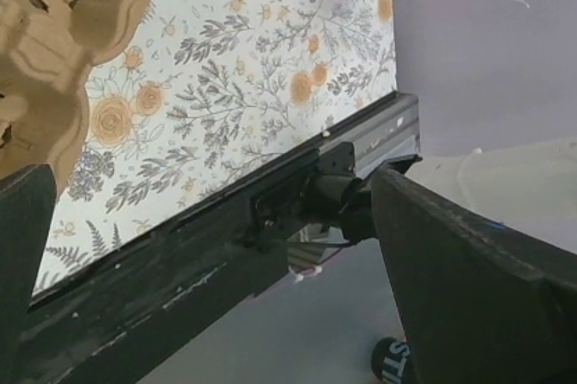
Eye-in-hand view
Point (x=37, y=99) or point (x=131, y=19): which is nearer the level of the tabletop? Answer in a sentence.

It's point (x=37, y=99).

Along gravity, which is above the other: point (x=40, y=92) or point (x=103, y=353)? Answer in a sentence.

Point (x=40, y=92) is higher.

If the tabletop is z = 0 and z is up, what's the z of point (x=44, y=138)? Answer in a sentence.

Its height is 0.062 m.

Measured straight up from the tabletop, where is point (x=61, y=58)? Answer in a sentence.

Its height is 0.079 m.

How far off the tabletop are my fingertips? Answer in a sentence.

The drop is 0.270 m.

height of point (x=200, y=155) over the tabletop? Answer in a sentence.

Its height is 0.000 m.

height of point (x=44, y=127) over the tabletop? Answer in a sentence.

It's 0.058 m up.

